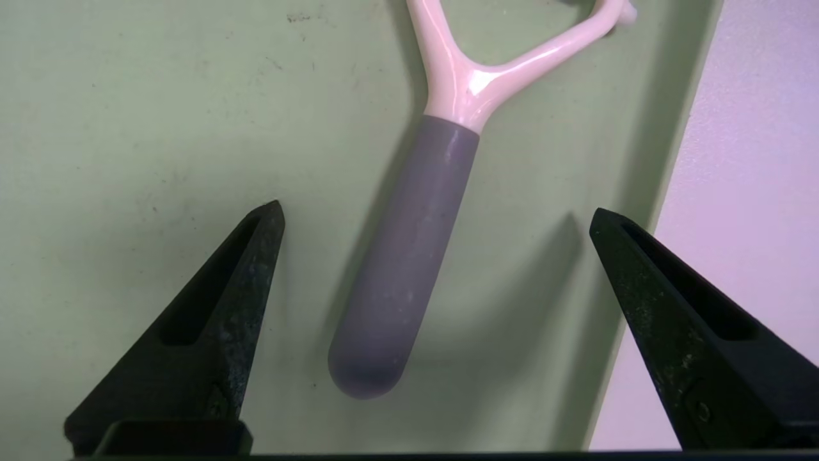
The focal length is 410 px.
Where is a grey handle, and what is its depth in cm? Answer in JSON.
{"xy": [393, 283], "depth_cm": 11.6}
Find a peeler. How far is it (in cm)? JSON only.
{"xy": [470, 85], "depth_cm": 11.0}
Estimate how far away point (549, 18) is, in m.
0.119
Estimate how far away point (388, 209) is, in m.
0.117
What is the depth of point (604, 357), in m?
0.144
